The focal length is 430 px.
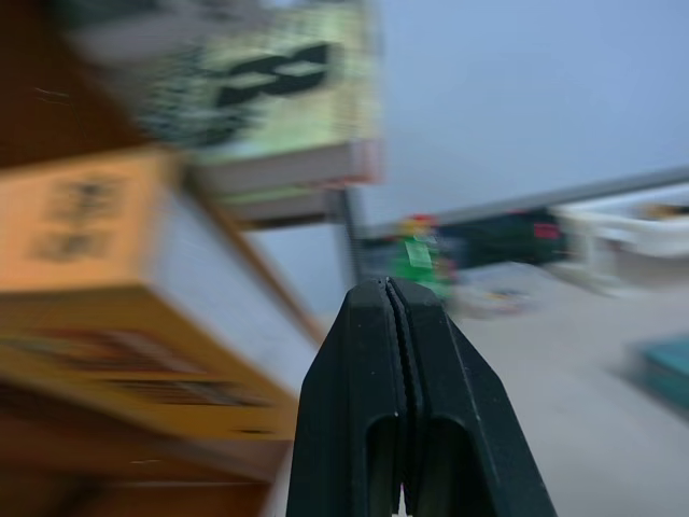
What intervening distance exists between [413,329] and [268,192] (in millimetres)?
185

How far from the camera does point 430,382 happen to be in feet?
0.206

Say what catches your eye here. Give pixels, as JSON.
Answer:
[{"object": "book", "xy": [109, 269]}]

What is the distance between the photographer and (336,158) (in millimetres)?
224

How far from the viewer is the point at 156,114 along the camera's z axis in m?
0.245

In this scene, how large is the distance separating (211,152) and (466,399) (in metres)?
0.200

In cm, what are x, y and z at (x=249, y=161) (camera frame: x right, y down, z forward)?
(-5.0, -5.2, 22.1)

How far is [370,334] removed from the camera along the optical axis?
0.230ft

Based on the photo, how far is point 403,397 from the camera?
0.206 ft

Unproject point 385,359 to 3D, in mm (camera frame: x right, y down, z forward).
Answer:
(6, 15, 66)

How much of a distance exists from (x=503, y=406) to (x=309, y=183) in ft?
0.621

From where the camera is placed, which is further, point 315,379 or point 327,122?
point 327,122

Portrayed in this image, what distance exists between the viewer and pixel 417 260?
1.656ft

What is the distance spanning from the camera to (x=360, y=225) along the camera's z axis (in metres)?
0.845

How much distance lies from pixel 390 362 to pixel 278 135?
0.182 metres

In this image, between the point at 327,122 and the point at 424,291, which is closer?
the point at 424,291

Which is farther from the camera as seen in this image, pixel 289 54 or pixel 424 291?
pixel 289 54

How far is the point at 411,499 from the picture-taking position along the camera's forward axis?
6.6 cm
